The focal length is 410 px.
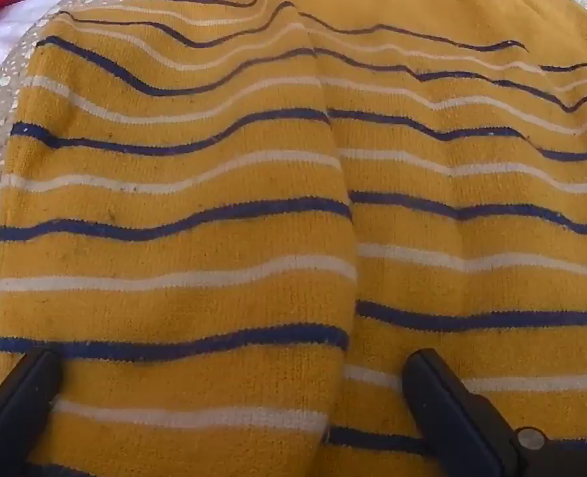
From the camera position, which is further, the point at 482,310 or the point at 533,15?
the point at 533,15

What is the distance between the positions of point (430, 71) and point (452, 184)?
0.244 ft

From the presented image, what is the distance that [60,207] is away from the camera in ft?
0.391

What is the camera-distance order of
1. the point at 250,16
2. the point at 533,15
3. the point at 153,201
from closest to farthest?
the point at 153,201, the point at 250,16, the point at 533,15

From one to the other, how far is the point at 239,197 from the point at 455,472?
0.094 m

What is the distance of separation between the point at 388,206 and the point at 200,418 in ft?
0.287

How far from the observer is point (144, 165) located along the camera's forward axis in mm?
135

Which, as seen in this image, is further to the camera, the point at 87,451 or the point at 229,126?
the point at 229,126

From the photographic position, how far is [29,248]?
0.112m

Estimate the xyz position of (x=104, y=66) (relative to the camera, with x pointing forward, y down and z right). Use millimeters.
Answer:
(153, -77, -81)

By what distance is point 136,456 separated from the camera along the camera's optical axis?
0.078 metres

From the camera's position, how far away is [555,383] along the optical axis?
9.2cm

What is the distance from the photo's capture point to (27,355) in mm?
87

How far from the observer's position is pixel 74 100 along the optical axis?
14.2cm

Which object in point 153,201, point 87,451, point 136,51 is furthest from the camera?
point 136,51

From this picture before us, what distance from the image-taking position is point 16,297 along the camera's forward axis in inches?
4.08

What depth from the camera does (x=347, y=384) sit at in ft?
0.323

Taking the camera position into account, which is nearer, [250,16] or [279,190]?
[279,190]

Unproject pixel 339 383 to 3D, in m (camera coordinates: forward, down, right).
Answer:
(0.089, 0.033, 0.011)

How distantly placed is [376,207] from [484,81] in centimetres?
10.3

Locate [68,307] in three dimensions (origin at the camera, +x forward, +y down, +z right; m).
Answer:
(0.102, 0.020, -0.064)

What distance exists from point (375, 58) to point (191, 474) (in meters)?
0.187
